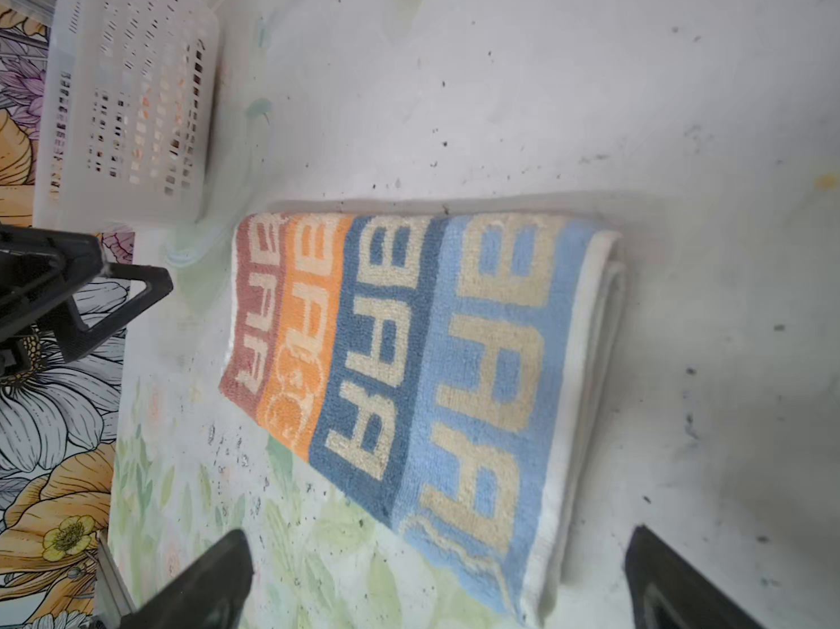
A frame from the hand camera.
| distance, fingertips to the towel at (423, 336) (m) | 0.083 |
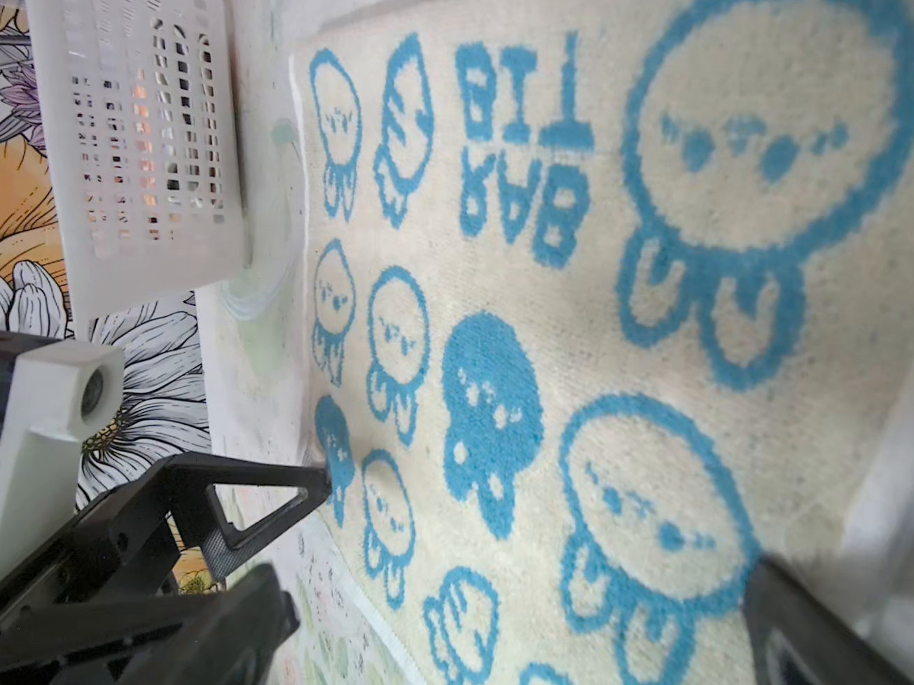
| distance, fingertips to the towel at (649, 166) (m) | 0.089 |
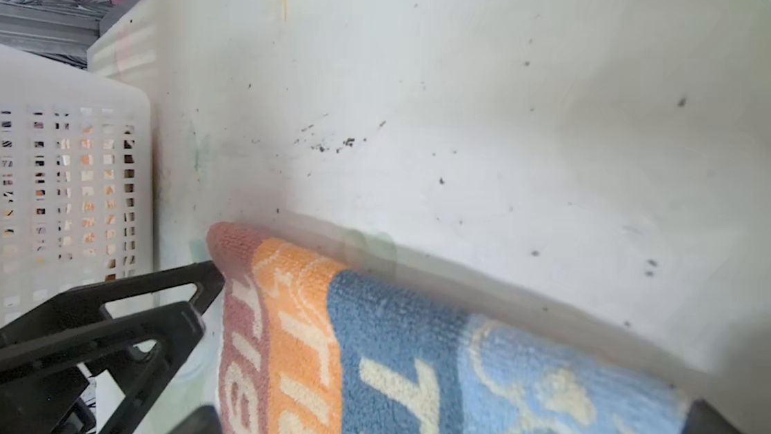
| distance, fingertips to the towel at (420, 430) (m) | 0.064 |
